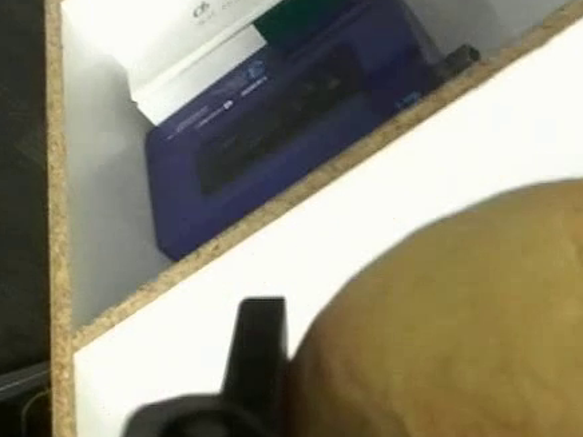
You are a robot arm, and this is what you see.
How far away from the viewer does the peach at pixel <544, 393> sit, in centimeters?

Approx. 12.3 cm.

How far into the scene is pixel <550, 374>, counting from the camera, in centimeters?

Approx. 12.4 cm.

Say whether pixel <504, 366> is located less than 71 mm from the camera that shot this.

No.

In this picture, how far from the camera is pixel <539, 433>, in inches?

Approx. 4.8 in.

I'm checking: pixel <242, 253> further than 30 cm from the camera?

Yes.

